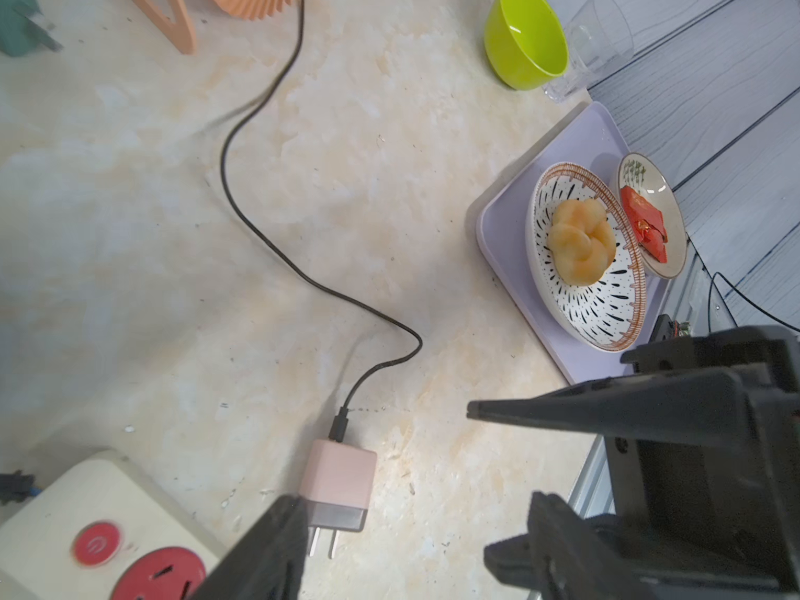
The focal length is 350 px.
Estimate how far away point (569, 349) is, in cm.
38.2
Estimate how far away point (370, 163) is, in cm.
29.9
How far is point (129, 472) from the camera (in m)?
0.17
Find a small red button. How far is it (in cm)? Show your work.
Location: (98, 540)
Endpoints: (84, 528), (108, 559)
Apparent size = √((108 − 84)² + (559 − 528)²) = 39 px
Real size ≈ 1.6 cm
Distance = focal length × real size / apparent size = 350 × 1.6 / 39 = 14.4 cm
